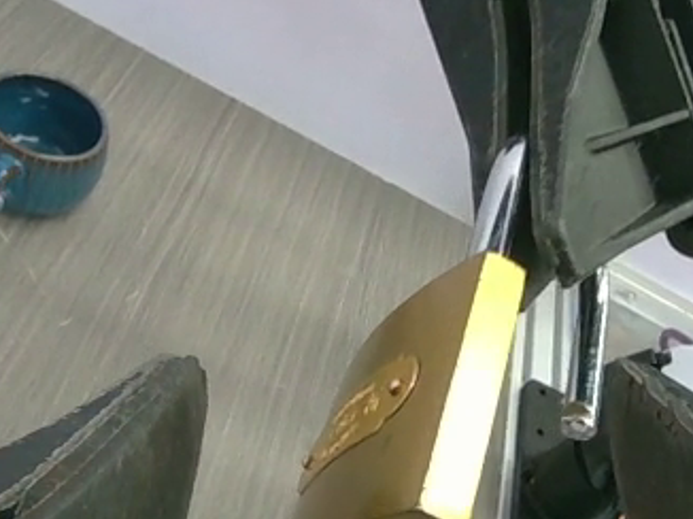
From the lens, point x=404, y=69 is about 72.7 cm away.
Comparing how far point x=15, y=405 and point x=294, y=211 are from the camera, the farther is point x=294, y=211.
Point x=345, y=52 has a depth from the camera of 72.8 cm.
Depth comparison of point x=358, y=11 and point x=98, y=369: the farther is point x=358, y=11.
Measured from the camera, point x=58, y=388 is 50.6 cm away.
